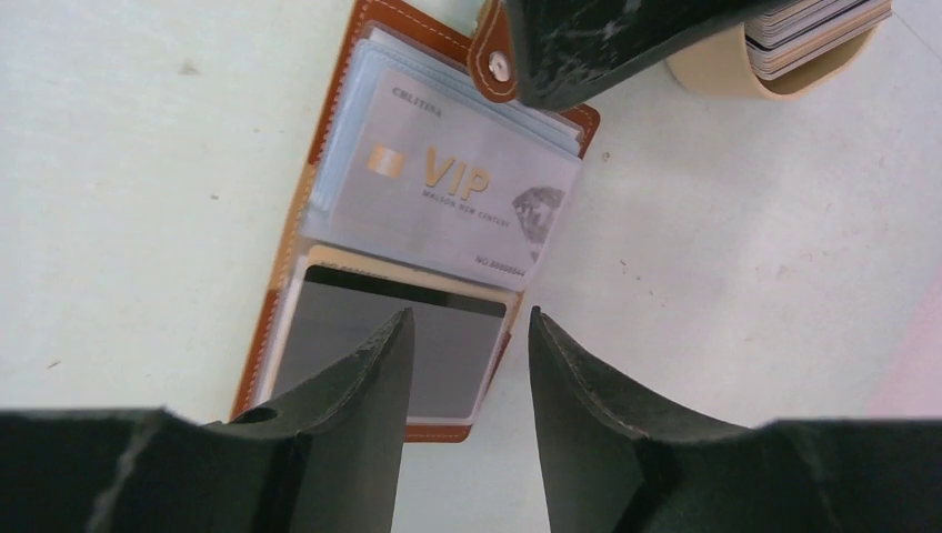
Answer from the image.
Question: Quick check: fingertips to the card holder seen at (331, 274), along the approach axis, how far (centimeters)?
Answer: Approx. 1.8 cm.

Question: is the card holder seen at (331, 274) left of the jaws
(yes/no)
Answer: yes

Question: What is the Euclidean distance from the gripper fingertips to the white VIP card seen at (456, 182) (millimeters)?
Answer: About 51 mm.

